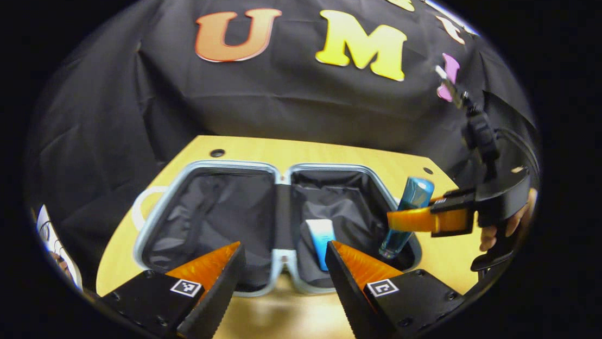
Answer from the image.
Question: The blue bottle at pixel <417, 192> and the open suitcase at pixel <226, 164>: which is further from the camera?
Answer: The open suitcase

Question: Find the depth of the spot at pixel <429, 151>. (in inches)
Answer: Roughly 28.5 in

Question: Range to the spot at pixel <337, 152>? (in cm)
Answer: Roughly 61.1 cm

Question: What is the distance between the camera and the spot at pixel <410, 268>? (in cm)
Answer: Roughly 19.7 cm

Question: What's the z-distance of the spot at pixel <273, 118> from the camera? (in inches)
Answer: Roughly 23.0 in

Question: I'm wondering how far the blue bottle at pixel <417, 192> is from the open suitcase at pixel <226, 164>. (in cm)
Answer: Roughly 36.2 cm

